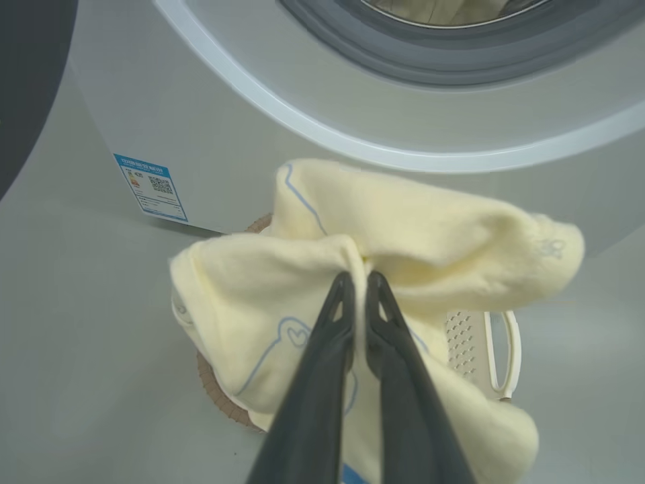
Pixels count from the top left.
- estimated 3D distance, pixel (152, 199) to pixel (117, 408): 0.248 meters.
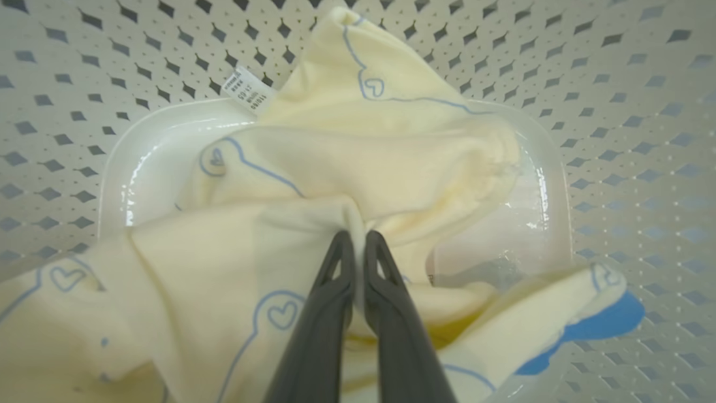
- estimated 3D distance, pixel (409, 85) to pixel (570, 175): 0.092 meters.
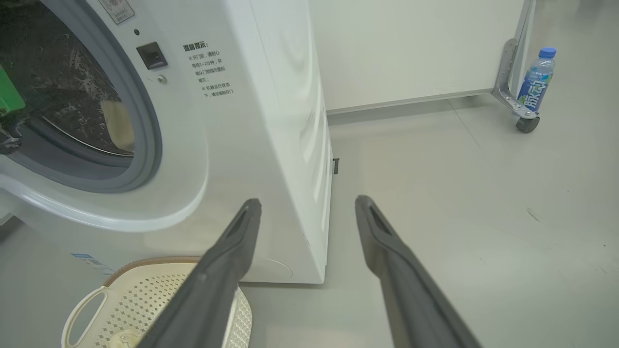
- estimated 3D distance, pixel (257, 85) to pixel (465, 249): 0.535 meters.
